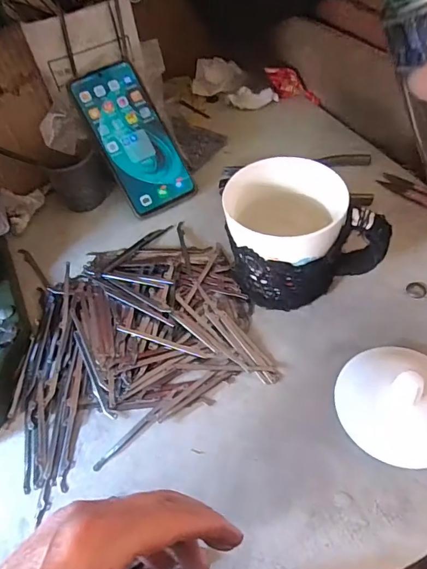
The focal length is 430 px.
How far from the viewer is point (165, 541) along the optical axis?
19.4 centimetres

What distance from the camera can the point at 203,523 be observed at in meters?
0.209

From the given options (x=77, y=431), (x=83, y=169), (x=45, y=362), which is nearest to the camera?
(x=77, y=431)

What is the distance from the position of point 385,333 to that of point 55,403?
27.0 centimetres

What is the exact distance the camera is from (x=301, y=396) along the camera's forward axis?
32.5 cm

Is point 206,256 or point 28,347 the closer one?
point 28,347

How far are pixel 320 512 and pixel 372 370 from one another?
0.353 ft

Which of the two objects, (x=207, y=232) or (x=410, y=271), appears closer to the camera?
(x=410, y=271)

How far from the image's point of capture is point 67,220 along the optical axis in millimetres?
487

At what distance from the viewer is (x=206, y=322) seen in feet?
1.215

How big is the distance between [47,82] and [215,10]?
240mm

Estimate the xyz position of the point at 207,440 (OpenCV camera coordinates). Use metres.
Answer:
(-0.005, 0.114, 0.315)

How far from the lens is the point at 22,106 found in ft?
1.477

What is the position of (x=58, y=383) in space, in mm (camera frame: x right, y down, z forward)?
(-125, 80, 349)

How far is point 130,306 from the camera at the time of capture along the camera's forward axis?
1.262 feet

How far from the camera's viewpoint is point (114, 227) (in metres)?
0.468

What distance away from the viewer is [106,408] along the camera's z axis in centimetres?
33.2

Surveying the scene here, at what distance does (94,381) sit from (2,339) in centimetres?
8.3

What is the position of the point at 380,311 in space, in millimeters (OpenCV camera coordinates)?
(142, 23, 366)

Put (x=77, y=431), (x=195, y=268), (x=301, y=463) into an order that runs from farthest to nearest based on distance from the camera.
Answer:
(x=195, y=268), (x=77, y=431), (x=301, y=463)

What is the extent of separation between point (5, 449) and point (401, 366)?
0.305 m

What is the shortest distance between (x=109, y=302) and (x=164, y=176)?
16.5 centimetres

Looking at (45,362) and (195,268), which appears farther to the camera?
(195,268)
